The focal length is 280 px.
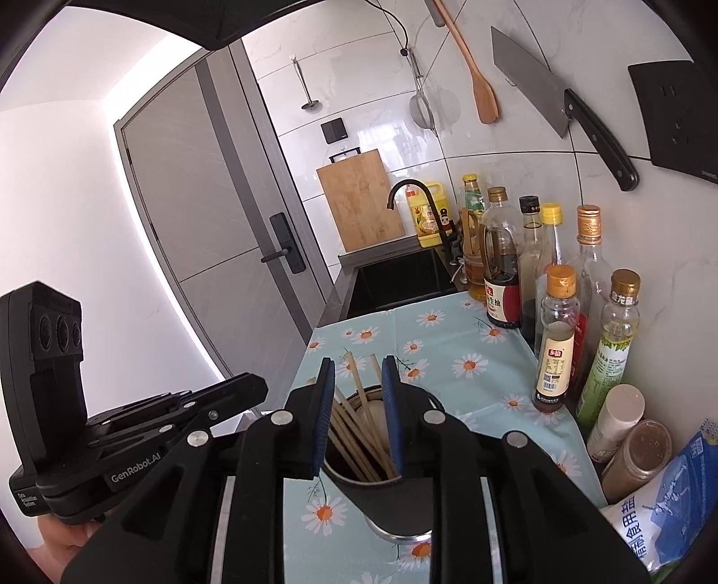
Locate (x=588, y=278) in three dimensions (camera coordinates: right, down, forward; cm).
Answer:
(25.2, -2.1, 21.9)

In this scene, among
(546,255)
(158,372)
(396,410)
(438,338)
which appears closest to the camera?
(396,410)

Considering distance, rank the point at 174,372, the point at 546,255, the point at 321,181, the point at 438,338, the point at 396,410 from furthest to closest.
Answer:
1. the point at 174,372
2. the point at 321,181
3. the point at 438,338
4. the point at 546,255
5. the point at 396,410

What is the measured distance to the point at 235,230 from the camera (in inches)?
46.35

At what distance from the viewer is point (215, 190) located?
1.093 meters

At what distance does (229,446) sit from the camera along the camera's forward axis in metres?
0.072

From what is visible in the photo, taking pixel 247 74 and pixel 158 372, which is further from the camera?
pixel 158 372

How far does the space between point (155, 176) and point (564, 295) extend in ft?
5.378

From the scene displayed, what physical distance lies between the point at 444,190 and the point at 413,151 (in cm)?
19.8

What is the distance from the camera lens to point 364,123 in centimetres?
90.9

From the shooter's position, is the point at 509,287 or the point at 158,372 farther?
the point at 158,372

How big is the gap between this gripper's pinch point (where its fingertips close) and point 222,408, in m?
0.076

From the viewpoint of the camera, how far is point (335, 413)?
229 millimetres

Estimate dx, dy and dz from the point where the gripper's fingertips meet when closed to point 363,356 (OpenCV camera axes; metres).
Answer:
(0.014, 0.084, 0.439)

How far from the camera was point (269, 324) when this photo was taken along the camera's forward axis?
139.6cm

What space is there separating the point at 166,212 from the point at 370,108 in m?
1.119

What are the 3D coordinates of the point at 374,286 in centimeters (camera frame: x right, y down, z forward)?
(7.6, -4.6, 111.5)

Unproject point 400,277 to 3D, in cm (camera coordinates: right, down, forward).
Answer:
(17.9, -8.3, 108.8)

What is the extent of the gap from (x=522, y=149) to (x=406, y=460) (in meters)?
0.492

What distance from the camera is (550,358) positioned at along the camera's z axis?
259mm

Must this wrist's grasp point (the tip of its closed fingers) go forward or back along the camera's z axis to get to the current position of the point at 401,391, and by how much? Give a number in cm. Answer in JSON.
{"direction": "back", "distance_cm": 2.9}

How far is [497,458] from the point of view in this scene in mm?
65

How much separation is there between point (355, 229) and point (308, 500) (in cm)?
96.8

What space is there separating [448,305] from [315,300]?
0.789 m

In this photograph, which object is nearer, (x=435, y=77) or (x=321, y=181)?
(x=435, y=77)

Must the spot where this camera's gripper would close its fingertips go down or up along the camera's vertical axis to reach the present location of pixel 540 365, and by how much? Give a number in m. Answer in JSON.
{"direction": "down", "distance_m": 0.049}

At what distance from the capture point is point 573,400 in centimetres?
26.9
